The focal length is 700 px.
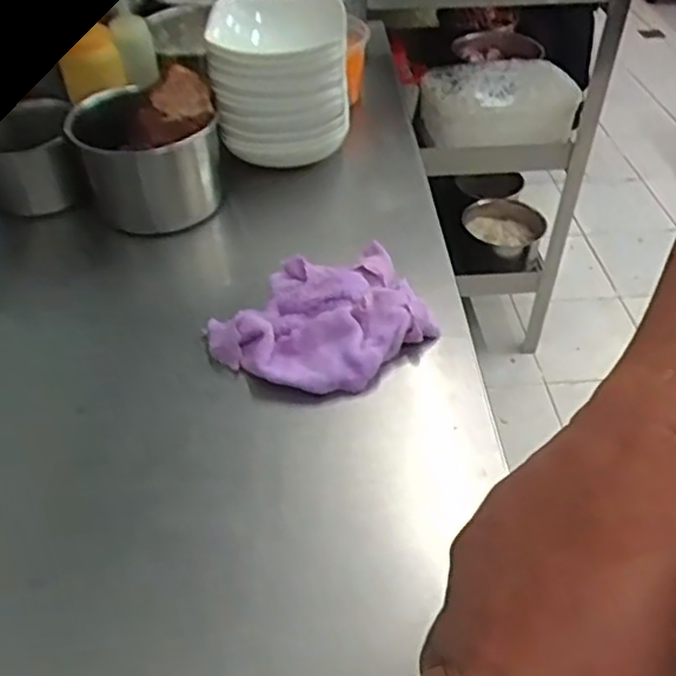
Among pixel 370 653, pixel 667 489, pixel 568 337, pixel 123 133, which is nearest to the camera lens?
pixel 667 489

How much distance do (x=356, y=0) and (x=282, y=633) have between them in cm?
87.5

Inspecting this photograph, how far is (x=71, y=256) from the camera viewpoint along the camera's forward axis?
772 millimetres

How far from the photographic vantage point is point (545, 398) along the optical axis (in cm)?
167.2

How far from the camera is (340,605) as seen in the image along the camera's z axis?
1.465 feet

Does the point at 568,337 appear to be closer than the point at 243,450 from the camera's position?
No

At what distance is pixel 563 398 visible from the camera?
1704mm

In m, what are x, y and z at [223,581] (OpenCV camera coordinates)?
(-0.076, 0.160, 0.461)

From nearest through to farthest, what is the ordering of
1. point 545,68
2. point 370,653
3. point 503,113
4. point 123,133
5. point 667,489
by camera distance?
point 667,489, point 370,653, point 123,133, point 503,113, point 545,68

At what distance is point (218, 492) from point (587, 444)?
12.77 inches

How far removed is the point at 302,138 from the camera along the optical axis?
76.2cm

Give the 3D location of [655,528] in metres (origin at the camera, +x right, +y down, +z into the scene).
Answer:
(0.097, 0.058, 0.215)

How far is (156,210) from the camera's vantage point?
0.74 metres

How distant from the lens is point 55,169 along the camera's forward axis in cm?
73.3

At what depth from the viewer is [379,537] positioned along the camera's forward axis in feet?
1.58

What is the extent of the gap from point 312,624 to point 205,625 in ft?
0.22

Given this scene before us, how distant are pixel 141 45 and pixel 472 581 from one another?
2.233 ft

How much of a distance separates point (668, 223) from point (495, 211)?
111.5cm

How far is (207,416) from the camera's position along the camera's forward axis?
22.38 inches

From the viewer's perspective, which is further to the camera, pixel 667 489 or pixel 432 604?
pixel 432 604

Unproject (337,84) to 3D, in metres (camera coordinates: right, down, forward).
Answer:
(-0.001, -0.269, 0.742)

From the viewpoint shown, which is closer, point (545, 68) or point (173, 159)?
point (173, 159)

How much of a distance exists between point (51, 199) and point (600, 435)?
0.67 meters
